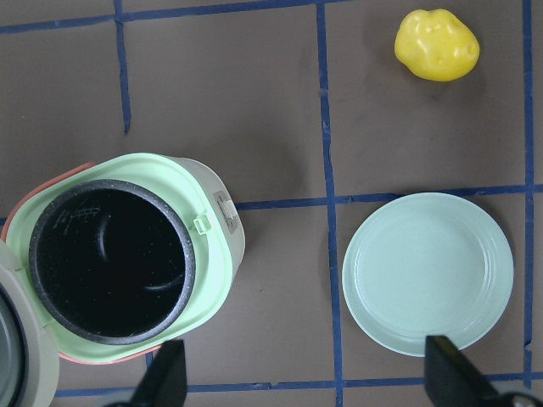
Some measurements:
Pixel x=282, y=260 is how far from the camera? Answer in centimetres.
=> It's roughly 49.7 centimetres from the lens.
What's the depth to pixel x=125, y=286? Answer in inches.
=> It's roughly 16.7 inches from the lens.
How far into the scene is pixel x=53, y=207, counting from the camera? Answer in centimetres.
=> 32.2 centimetres, roughly.
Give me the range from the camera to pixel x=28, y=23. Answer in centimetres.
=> It's 48.1 centimetres away.
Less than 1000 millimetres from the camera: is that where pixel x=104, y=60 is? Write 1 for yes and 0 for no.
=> 1
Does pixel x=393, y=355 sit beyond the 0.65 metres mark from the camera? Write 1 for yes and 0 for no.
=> 0
